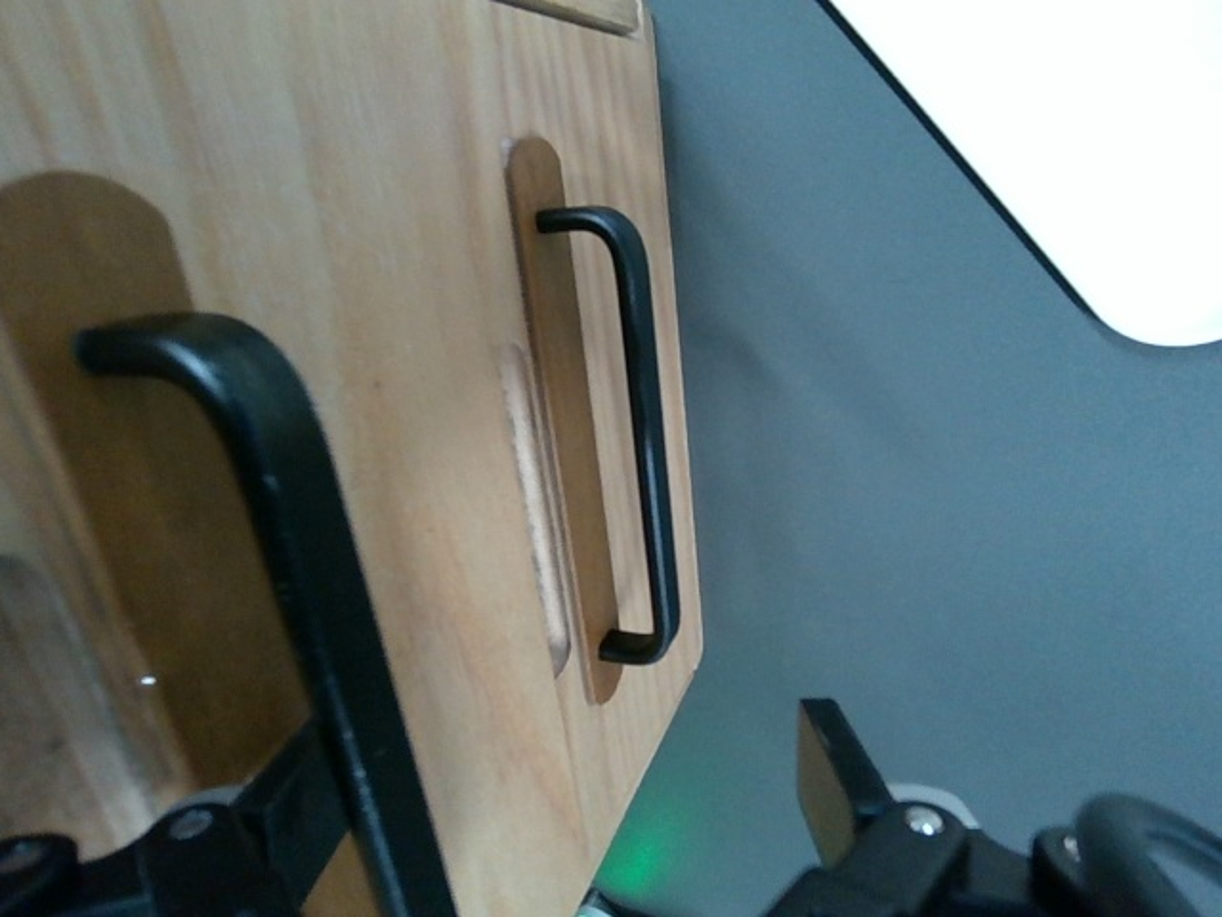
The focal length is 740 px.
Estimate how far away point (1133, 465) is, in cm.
30.8
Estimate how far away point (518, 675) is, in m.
0.233
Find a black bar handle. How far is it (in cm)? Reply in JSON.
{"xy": [249, 386], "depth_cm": 9.9}
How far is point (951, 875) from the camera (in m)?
0.086
